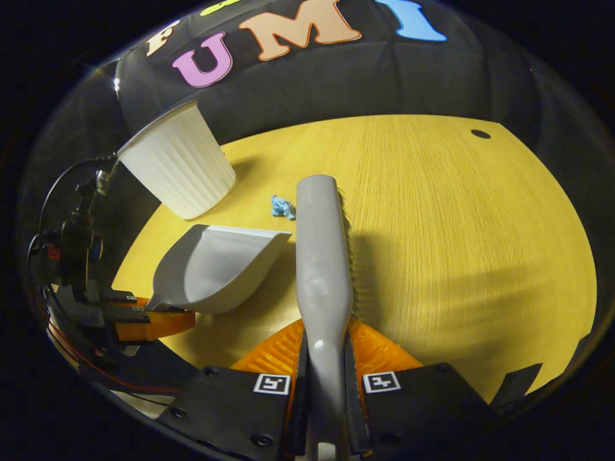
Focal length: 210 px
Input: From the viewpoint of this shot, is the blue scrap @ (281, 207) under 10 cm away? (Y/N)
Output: N
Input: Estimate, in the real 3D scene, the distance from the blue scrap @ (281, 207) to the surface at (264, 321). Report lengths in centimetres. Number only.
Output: 16.8
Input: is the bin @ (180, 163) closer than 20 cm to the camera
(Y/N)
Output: N
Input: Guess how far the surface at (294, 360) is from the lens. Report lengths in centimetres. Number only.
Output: 8.4
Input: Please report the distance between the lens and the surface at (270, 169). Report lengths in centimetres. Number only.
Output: 41.1
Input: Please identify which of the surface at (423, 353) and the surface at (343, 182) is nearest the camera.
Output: surface at (423, 353)
